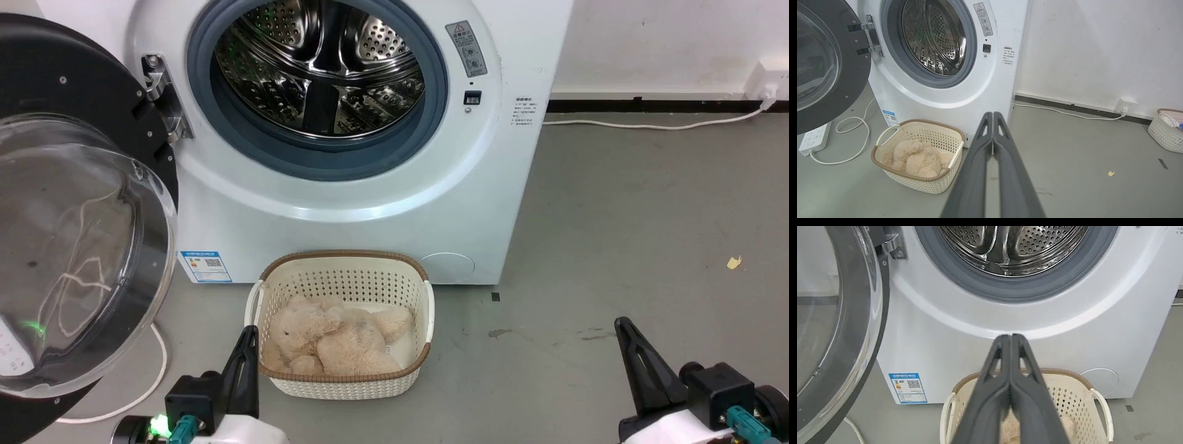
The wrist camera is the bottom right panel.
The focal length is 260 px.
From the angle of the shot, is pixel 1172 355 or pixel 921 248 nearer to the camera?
pixel 921 248

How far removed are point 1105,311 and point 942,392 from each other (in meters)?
0.415

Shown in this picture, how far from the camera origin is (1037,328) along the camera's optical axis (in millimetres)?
529

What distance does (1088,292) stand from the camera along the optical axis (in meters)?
0.475

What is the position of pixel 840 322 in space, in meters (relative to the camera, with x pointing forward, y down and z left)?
(0.354, -0.016, 0.191)

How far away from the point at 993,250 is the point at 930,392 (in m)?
0.450

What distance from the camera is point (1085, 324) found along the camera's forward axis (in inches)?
19.64

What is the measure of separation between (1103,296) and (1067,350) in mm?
135

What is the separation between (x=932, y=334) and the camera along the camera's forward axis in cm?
53.5

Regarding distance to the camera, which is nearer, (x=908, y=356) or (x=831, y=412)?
(x=831, y=412)

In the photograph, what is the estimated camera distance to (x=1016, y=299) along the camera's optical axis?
1.634 feet

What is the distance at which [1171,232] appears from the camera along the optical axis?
38.0 centimetres

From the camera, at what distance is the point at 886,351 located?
56.9cm

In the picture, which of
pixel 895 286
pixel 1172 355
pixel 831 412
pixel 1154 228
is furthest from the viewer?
pixel 1172 355

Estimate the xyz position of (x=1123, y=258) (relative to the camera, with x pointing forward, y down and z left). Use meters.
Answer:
(0.431, -0.133, -0.234)

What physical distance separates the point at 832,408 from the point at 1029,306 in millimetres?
349

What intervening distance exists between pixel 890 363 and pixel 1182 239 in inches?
23.86

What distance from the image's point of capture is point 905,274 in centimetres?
47.7

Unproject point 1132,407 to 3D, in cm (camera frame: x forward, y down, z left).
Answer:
(64.8, 19.0, -37.2)

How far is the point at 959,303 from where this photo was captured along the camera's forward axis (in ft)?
1.666

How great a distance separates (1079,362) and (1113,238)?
0.880 feet

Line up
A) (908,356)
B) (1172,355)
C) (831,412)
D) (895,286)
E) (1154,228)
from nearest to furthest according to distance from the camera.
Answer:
1. (831,412)
2. (1154,228)
3. (895,286)
4. (908,356)
5. (1172,355)

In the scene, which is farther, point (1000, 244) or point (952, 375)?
point (1000, 244)
